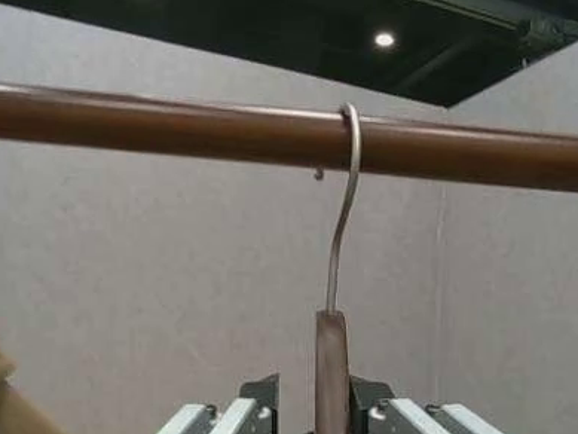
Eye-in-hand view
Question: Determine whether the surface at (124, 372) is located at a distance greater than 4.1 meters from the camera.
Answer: Nope

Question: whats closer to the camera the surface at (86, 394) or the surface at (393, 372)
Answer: The surface at (86, 394)

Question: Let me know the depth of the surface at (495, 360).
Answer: 1.83 meters

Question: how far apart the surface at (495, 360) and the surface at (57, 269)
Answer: 1.41 meters

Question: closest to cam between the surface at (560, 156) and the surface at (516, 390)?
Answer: The surface at (560, 156)

